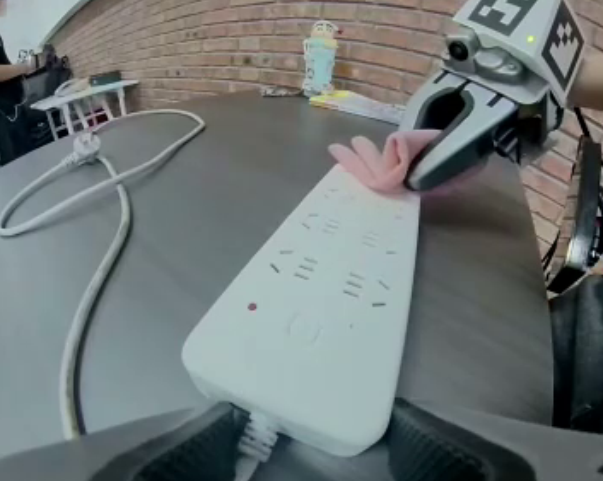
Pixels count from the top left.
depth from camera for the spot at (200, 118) 0.483 metres
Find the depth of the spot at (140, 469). 0.035 metres
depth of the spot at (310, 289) 0.121 metres
